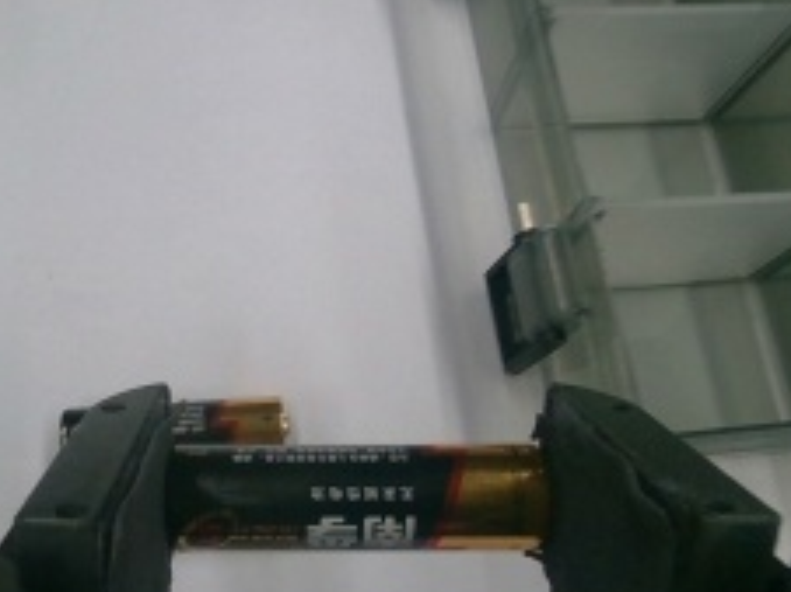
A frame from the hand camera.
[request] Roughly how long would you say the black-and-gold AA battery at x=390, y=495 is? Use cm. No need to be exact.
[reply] 4 centimetres
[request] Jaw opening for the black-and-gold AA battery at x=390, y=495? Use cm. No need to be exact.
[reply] 1 centimetre
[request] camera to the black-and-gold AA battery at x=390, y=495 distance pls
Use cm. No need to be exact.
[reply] 8 centimetres
